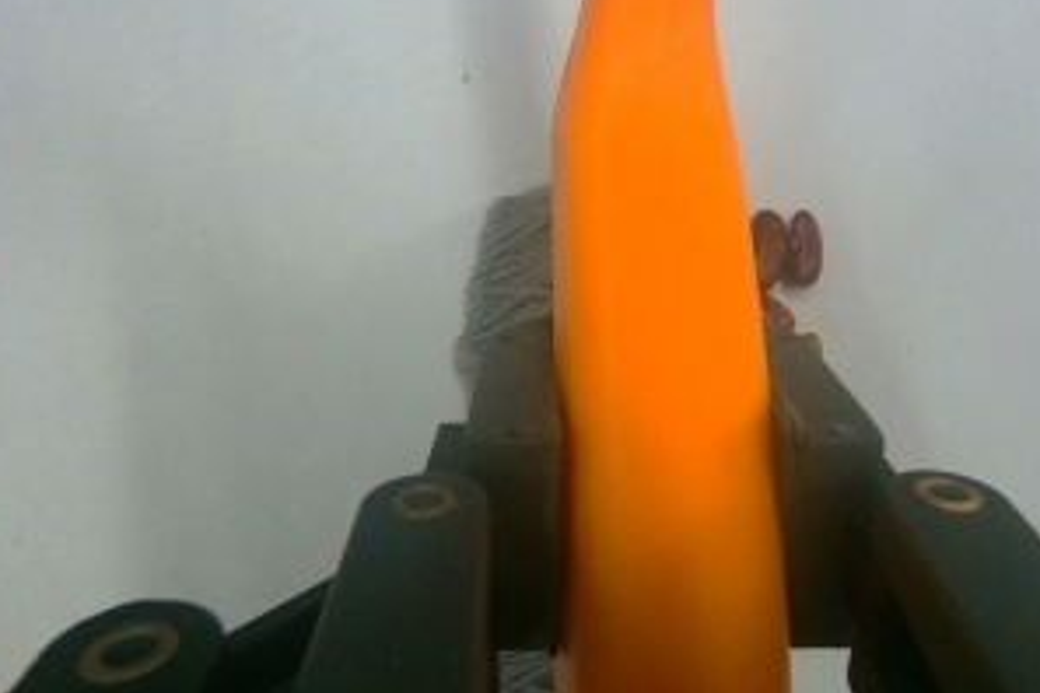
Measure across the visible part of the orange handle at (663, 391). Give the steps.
True span ≈ 2.1 cm
Edges: (566, 392), (769, 391)
Apparent span = √((769 - 566)² + (392 - 391)²) = 203 px
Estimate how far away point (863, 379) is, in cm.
14.9
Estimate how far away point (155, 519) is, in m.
0.139
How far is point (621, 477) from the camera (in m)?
0.076
